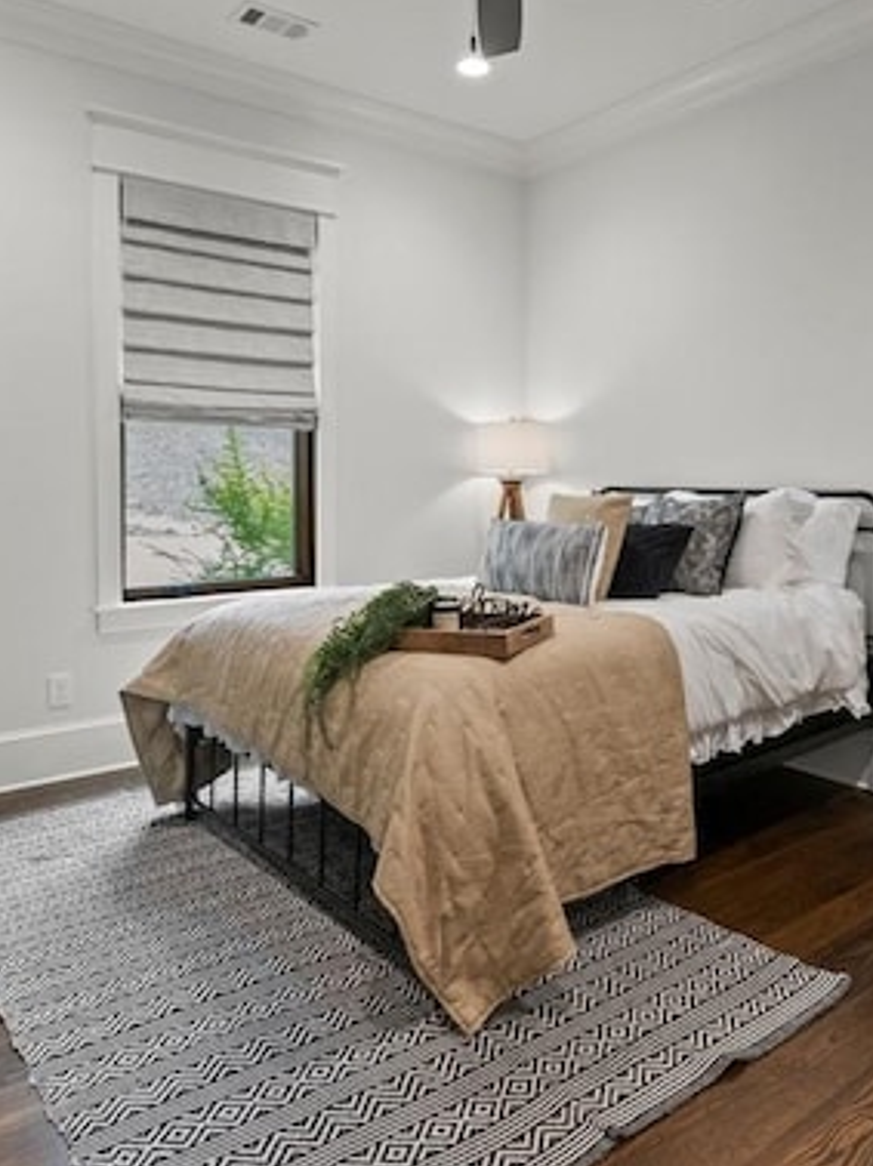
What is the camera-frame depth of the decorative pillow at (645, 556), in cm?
349.6
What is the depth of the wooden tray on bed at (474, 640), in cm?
235.4
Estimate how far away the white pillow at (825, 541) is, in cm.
353.9
